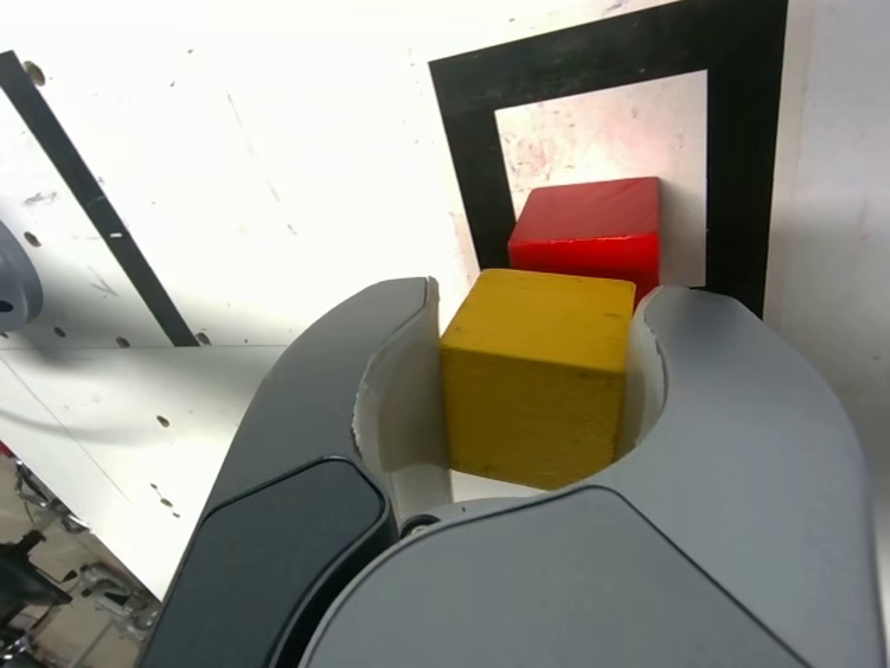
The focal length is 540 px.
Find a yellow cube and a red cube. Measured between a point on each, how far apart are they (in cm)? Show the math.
Yellow cube: pixel (548, 439), depth: about 11.6 cm
Red cube: pixel (586, 228), depth: about 15.1 cm
Gap in the image plane: about 5.5 cm
Depth gap = 15.1 - 11.6 = 3.5 cm
Straight-line distance = sqrt(gap in the image plane^2 + depth gap^2) = sqrt(5.5^2 + 3.5^2) = 6.5 cm
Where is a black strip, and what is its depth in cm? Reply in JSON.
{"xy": [29, 103], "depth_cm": 23.0}
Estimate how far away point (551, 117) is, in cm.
16.9
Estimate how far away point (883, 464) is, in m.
0.209
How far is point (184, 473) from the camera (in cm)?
39.7
